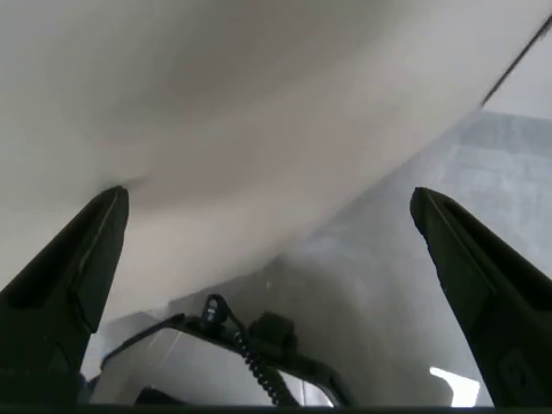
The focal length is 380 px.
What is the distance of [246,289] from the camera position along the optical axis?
711 mm

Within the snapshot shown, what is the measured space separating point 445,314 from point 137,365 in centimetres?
47.1

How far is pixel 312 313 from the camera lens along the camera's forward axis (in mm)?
677

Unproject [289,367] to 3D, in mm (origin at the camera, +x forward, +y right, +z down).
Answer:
(472, 16, 201)

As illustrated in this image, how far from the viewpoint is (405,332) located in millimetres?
630

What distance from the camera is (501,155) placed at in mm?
605

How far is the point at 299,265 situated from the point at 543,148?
0.42 meters

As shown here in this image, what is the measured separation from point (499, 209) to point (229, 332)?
1.478 feet

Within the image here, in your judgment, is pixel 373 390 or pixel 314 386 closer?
pixel 314 386

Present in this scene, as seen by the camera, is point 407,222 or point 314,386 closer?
point 314,386

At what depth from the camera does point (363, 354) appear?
652 mm

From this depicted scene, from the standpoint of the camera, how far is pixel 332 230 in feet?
2.20

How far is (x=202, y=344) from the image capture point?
1.576ft

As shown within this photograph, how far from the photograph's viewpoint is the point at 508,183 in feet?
1.98

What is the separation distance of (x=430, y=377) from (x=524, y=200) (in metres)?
0.31

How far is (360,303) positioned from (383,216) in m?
0.15

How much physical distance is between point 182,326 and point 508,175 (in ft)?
1.76

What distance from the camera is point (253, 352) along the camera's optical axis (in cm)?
46.9

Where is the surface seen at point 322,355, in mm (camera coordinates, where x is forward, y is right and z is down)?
(669, 80, 262)

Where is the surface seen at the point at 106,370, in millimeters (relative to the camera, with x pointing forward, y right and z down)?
(506, -238, 230)
